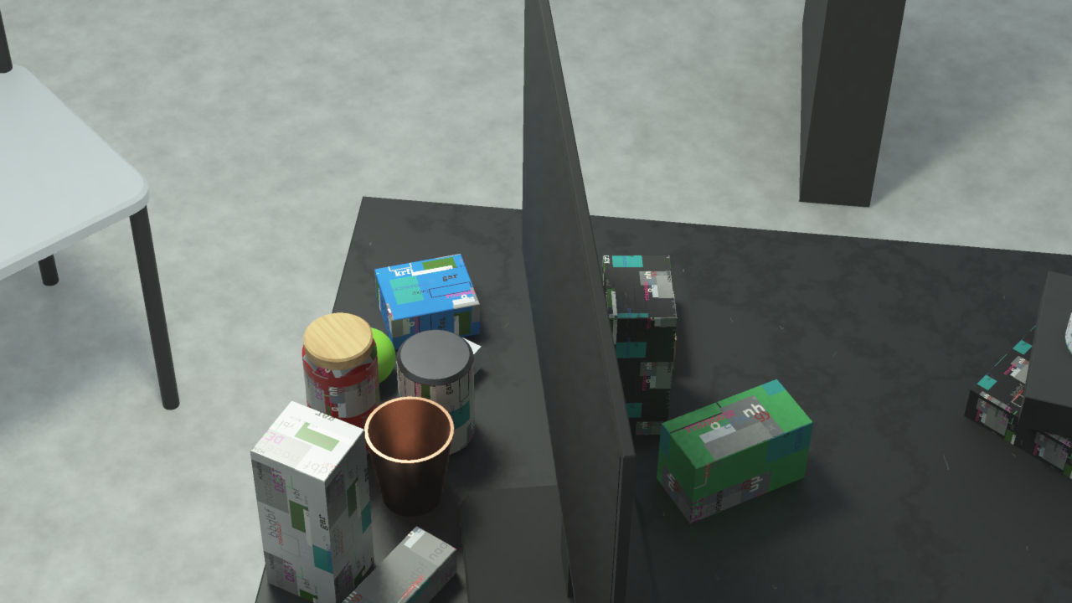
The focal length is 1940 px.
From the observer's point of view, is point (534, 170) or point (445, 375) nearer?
point (534, 170)

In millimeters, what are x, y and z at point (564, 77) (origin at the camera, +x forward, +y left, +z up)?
(3799, -57, 439)

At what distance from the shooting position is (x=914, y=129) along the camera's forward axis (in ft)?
12.131

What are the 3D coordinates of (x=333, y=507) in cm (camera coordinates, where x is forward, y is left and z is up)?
(168.3, 17.5, -17.9)

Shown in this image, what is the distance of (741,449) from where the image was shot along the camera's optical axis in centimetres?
181.5

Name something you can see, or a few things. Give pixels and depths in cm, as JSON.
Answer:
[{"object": "cup", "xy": [409, 440], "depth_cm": 187.0}]

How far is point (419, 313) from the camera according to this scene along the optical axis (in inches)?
78.40

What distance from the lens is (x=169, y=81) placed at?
3.773 meters

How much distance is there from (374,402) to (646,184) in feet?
5.799

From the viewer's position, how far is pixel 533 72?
5.454 ft

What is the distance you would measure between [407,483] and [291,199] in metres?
1.784

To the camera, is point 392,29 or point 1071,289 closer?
point 1071,289

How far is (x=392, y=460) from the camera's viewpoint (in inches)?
70.26

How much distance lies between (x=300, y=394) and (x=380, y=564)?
4.711 feet

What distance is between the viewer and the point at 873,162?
3.454 meters

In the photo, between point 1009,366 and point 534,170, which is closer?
point 534,170

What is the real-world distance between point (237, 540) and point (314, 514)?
1314mm

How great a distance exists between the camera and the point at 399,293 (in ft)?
6.602
